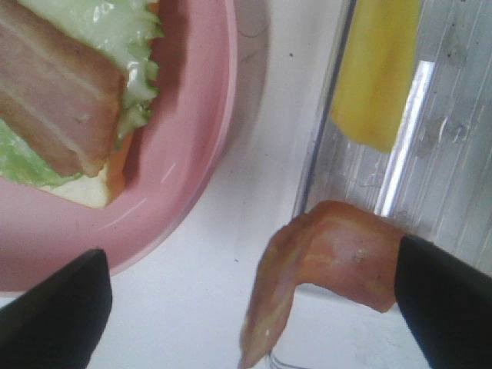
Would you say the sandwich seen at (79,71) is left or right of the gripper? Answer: Left
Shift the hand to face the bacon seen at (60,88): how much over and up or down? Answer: 0.069 meters left / 0.049 meters up
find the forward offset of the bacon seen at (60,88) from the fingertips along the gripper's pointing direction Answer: ~0.047 meters
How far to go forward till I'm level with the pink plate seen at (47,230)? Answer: ~0.064 meters
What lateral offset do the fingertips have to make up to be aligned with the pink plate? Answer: 0.094 meters left
